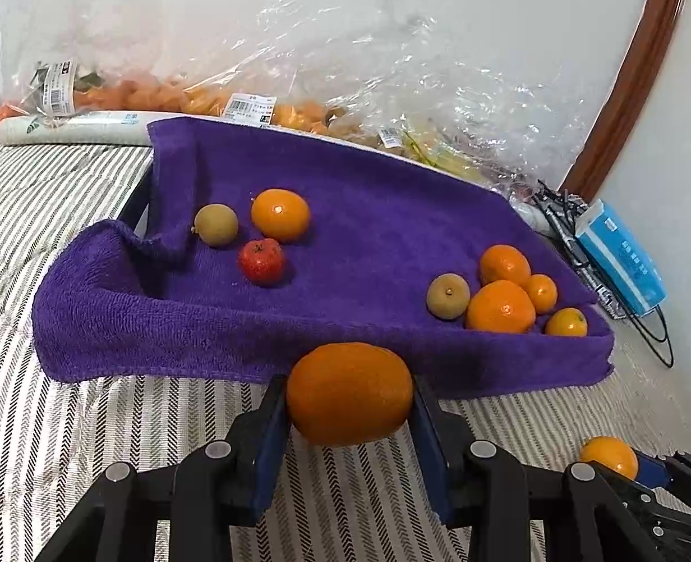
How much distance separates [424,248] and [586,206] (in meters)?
0.533

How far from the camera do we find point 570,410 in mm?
191

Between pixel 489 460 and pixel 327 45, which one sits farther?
pixel 327 45

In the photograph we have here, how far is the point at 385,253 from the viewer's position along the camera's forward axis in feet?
0.796

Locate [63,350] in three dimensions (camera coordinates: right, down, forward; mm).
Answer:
(-116, 27, 104)

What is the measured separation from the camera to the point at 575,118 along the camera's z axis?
51.5 centimetres

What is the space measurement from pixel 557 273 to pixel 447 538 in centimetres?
23.9

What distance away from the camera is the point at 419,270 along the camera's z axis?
0.241 metres

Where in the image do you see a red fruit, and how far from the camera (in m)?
[261, 261], 0.170 m

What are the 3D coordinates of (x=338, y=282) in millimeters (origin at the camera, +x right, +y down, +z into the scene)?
(-4, 1, 204)

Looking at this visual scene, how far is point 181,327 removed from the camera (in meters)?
0.115

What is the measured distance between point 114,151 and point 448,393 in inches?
12.95

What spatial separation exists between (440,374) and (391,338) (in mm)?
40

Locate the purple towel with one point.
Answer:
(355, 221)

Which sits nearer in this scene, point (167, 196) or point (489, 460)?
point (489, 460)

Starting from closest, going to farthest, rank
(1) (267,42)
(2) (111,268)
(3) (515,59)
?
(2) (111,268) < (1) (267,42) < (3) (515,59)

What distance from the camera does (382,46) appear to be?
349 millimetres

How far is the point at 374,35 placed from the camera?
13.45 inches

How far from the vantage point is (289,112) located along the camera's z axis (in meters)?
0.326

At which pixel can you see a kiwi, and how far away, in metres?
(448,295), 0.196 metres
